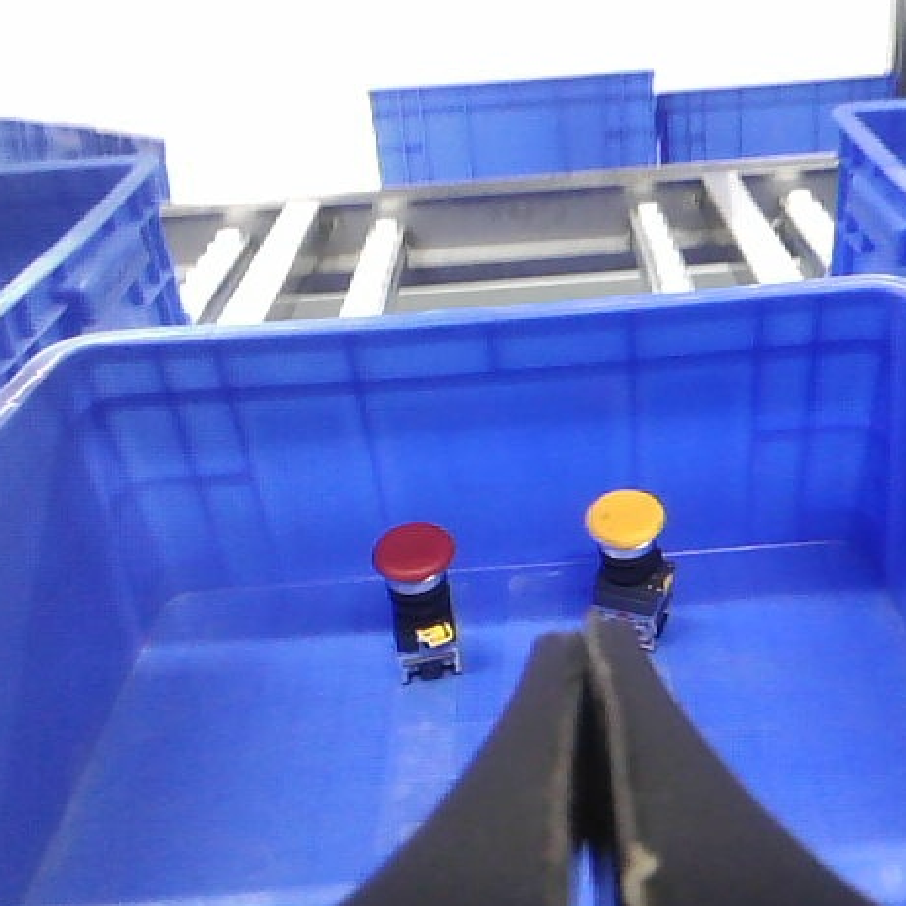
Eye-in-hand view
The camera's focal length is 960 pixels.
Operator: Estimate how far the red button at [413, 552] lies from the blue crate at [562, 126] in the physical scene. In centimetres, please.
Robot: 107.3 centimeters
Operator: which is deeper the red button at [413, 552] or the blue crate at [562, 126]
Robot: the blue crate
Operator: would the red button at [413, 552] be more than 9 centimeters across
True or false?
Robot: false
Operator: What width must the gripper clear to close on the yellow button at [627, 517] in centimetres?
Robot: 3.7 centimeters
